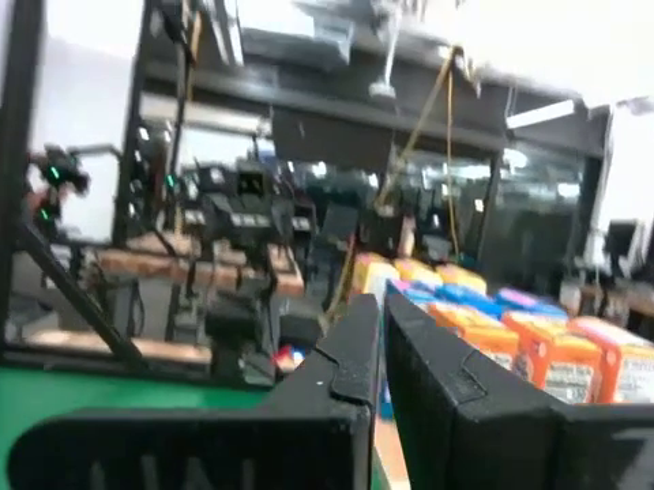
Question: Under 2 m from the camera, point x=408, y=21? (yes/no)
Answer: no

Question: Under 0.02 m from the camera, point x=82, y=463? (yes/no)
Answer: no

Question: Under 9.3 m from the camera, point x=544, y=214? (yes/no)
Answer: yes

